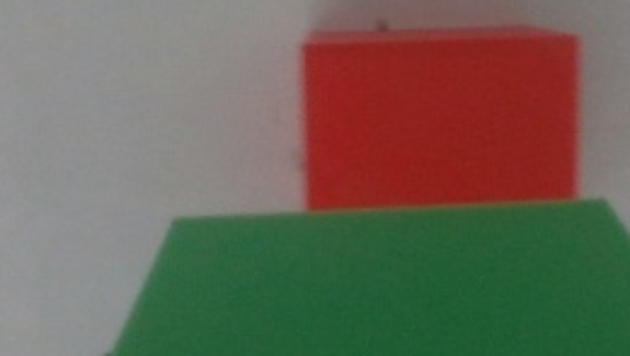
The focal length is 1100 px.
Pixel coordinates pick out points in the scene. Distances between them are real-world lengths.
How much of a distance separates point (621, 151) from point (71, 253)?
12.2cm

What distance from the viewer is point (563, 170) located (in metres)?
0.190

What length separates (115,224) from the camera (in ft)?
0.782

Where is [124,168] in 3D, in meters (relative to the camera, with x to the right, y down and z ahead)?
(-0.041, -0.002, 0.237)

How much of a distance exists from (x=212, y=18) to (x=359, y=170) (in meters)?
0.067

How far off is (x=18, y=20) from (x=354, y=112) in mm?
87

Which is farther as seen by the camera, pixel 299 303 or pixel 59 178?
pixel 59 178

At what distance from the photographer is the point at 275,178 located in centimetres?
23.6

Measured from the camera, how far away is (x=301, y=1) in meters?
0.234

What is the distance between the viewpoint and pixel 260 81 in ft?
0.770

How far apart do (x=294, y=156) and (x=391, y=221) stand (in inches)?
3.88

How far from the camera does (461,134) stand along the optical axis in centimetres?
18.2

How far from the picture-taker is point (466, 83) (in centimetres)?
18.1

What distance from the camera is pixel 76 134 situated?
0.774ft

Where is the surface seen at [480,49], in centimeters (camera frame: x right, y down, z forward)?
(2.7, -2.1, 18.0)

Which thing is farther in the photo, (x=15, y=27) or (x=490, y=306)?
(x=15, y=27)

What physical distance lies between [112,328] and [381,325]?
14.5 cm

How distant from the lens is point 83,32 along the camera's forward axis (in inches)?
9.15

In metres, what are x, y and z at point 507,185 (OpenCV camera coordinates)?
(0.033, 0.001, 0.184)

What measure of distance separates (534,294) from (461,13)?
129 mm
